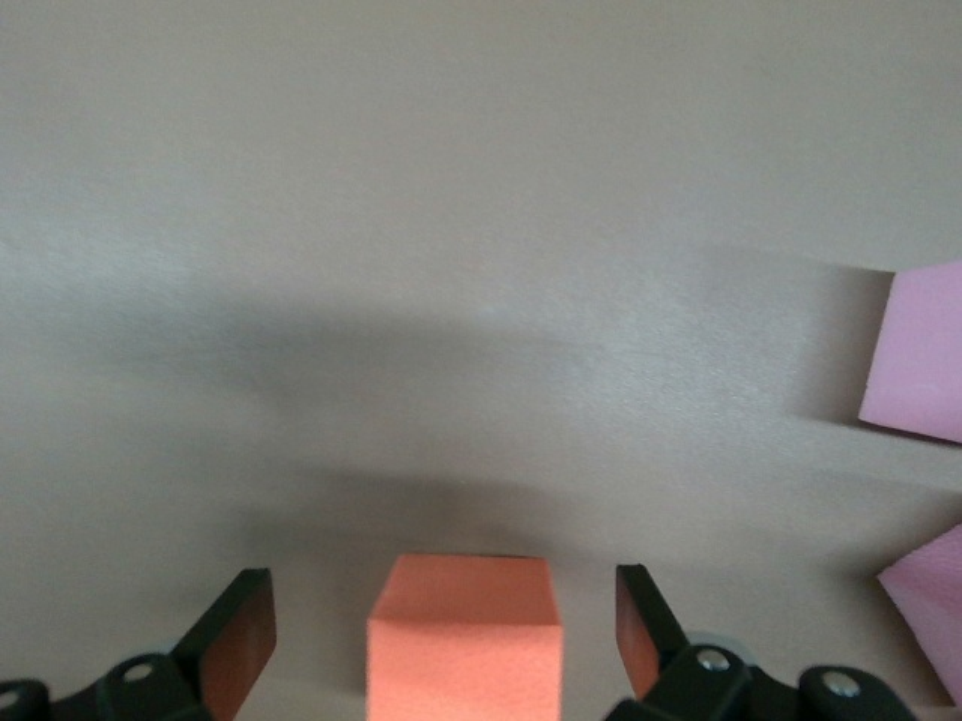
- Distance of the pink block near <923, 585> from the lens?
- 21.5 centimeters
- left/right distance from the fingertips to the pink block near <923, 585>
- 17.5 centimeters to the right
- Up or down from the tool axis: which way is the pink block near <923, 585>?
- down
